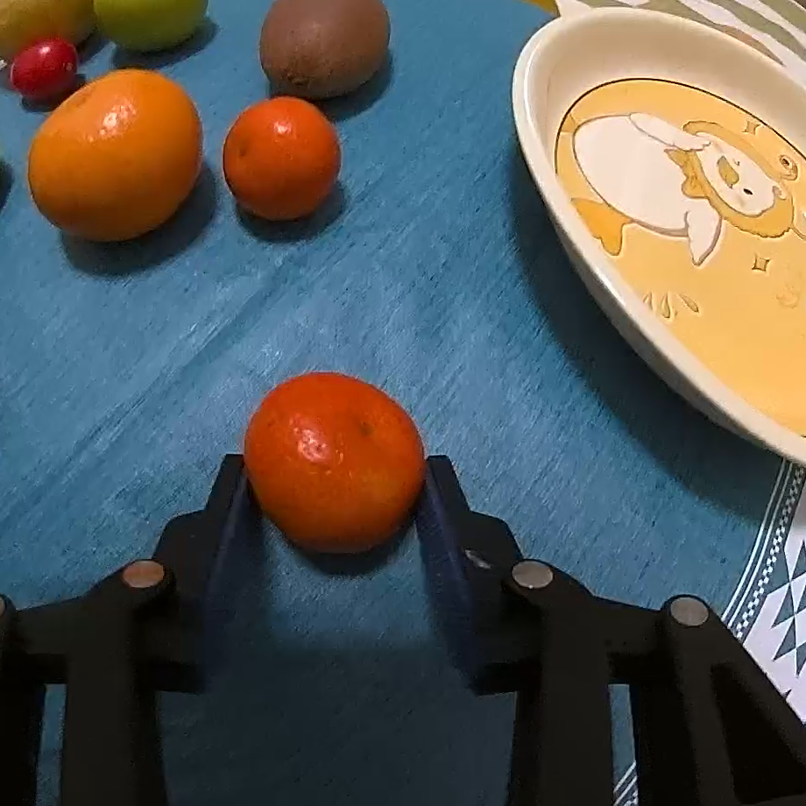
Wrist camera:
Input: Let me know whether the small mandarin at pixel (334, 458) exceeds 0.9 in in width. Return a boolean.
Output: True
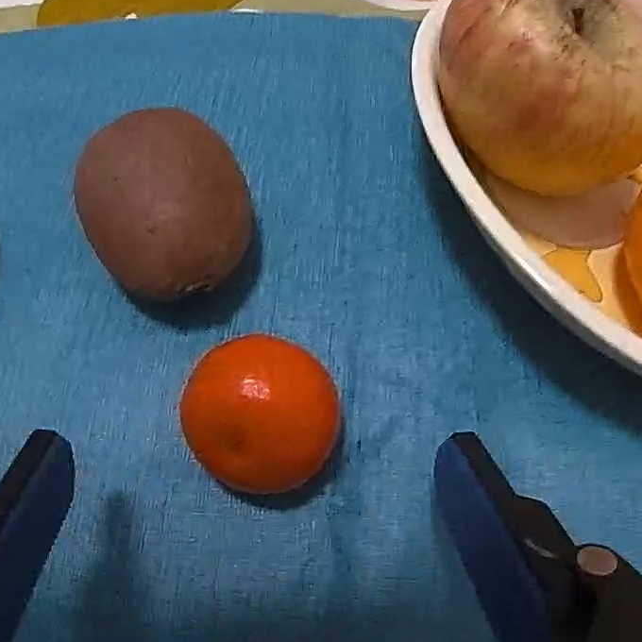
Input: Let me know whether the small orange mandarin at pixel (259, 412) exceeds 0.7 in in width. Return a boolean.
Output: True
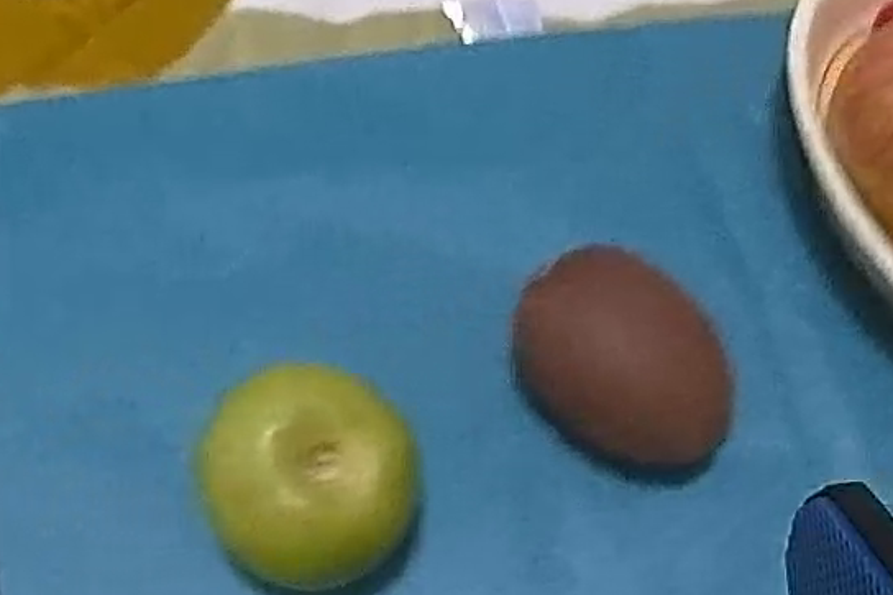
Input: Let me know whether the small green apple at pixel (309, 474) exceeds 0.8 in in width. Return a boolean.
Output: True
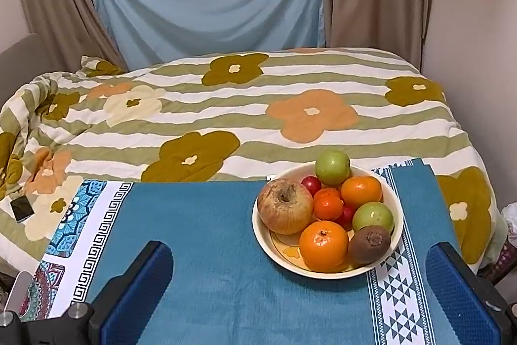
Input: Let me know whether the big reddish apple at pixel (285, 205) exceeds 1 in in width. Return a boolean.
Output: True
